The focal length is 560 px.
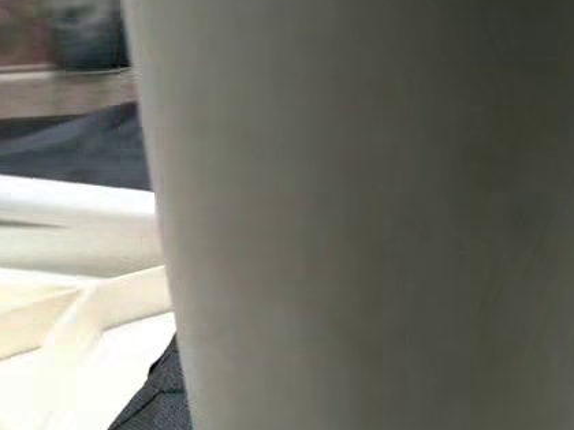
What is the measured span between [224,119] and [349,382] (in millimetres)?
25

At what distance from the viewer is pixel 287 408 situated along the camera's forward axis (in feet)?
0.17

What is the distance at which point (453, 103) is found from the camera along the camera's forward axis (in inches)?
1.45

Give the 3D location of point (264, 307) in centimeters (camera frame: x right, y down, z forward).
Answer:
(-0.2, 0.8, 4.7)

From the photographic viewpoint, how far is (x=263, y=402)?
5.1cm

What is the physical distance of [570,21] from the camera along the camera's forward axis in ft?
0.12

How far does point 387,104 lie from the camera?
37 mm

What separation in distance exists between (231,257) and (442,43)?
23 millimetres

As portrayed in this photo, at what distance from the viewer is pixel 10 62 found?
1009 millimetres

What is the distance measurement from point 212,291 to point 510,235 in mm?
25

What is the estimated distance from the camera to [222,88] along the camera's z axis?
0.04 metres

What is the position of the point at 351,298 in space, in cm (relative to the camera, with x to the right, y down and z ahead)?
(0.5, 0.7, 4.4)

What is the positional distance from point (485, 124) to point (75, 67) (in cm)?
107.0

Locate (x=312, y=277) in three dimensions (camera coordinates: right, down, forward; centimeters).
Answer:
(0.2, 0.5, 4.4)

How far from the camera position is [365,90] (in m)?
0.04

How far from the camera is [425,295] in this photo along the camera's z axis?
43 mm

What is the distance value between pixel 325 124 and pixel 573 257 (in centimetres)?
2.1

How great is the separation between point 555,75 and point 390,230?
15mm
